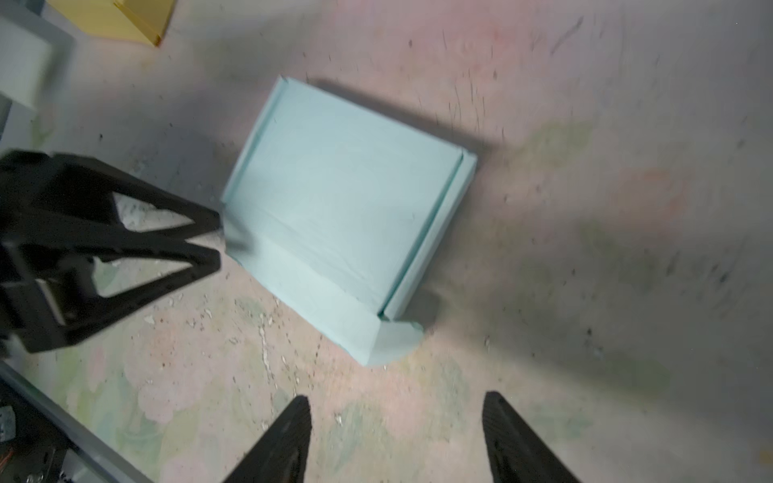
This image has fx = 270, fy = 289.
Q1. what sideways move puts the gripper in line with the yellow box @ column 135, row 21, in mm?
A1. Left 274 mm

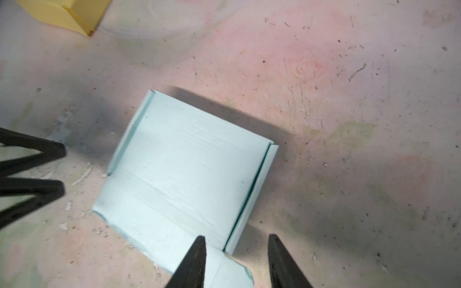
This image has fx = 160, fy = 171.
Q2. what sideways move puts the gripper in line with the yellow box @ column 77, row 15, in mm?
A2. Left 247 mm

